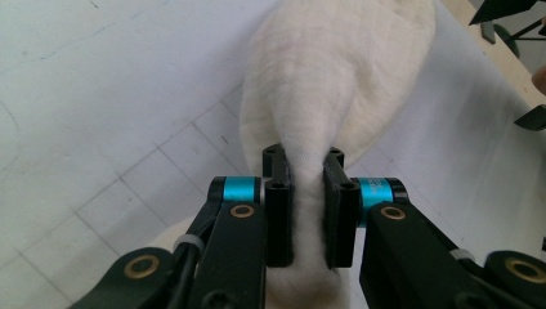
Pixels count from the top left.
Measured from the camera, pixel (446, 116) is 21.9 cm away.
Going straight from pixel (9, 188) to pixel (30, 142) covers 1.8 cm.
Comparing how far pixel (9, 188) and pixel (104, 43) are from the camera, the farther is pixel (104, 43).
